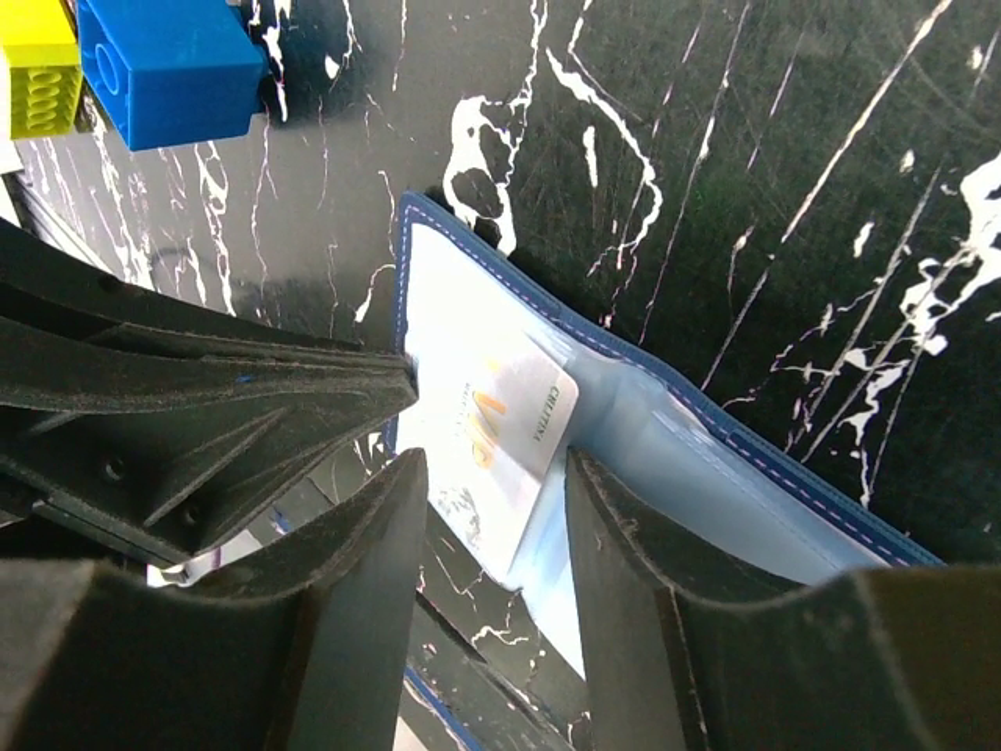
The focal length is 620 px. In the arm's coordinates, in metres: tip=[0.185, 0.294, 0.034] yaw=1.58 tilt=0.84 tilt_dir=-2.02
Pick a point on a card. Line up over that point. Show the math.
Card: at (516, 426)
Where the gripper would land: (519, 448)
Offset right in the picture: about -0.001 m
Offset up in the picture: about 0.006 m
Picture right, in the arm's axes = (cos(yaw), sin(yaw)) = (cos(1.58), sin(1.58)) = (-0.009, 1.000)
Picture up, in the arm's axes = (-sin(yaw), cos(yaw)) = (-1.000, -0.009)
Move = offset right * picture right + offset up * picture up = -0.001 * (-0.009, 1.000) + 0.006 * (-1.000, -0.009) = (-0.006, -0.001) m
Goal = tip + move = (0.185, 0.294) + (-0.006, -0.001) = (0.179, 0.293) m
Distance to move = sqrt((-0.006)^2 + (-0.001)^2) = 0.006 m
Lined up before the move (within 0.02 m)? 0.006 < 0.02, so yes
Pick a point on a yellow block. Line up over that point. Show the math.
Yellow block: at (35, 71)
Where the gripper would land: (519, 448)
Offset right in the picture: about -0.303 m
Offset up in the picture: about 0.074 m
Picture right, in the arm's axes = (cos(yaw), sin(yaw)) = (cos(1.58), sin(1.58)) = (-0.009, 1.000)
Picture up, in the arm's axes = (-sin(yaw), cos(yaw)) = (-1.000, -0.009)
Move = offset right * picture right + offset up * picture up = -0.303 * (-0.009, 1.000) + 0.074 * (-1.000, -0.009) = (-0.071, -0.304) m
Goal = tip + move = (0.185, 0.294) + (-0.071, -0.304) = (0.114, -0.010) m
Distance to move = sqrt((-0.071)^2 + (-0.304)^2) = 0.312 m
Lined up before the move (within 0.02 m)? 0.312 >= 0.02, so no
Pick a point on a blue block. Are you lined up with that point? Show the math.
Blue block: at (166, 64)
Where the gripper would land: (519, 448)
Offset right in the picture: about -0.112 m
Offset up in the picture: about 0.083 m
Picture right, in the arm's axes = (cos(yaw), sin(yaw)) = (cos(1.58), sin(1.58)) = (-0.009, 1.000)
Picture up, in the arm's axes = (-sin(yaw), cos(yaw)) = (-1.000, -0.009)
Move = offset right * picture right + offset up * picture up = -0.112 * (-0.009, 1.000) + 0.083 * (-1.000, -0.009) = (-0.082, -0.113) m
Goal = tip + move = (0.185, 0.294) + (-0.082, -0.113) = (0.103, 0.181) m
Distance to move = sqrt((-0.082)^2 + (-0.113)^2) = 0.140 m
Lined up (within 0.02 m)? 0.140 >= 0.02, so no
